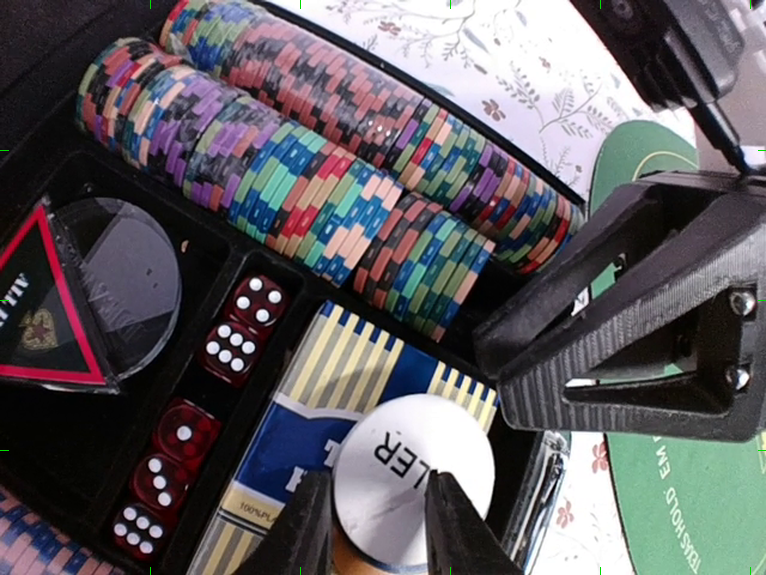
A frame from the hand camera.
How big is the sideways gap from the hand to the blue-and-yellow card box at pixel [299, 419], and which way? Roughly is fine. Probably 21 mm left.
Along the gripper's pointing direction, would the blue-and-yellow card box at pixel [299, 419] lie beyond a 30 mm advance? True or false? False
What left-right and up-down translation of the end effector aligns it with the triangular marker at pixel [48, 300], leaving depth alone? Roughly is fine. It needs 94 mm left and 44 mm up.
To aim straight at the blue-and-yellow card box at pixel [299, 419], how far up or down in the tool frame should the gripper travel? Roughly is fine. Moving 10 mm up aligns it.
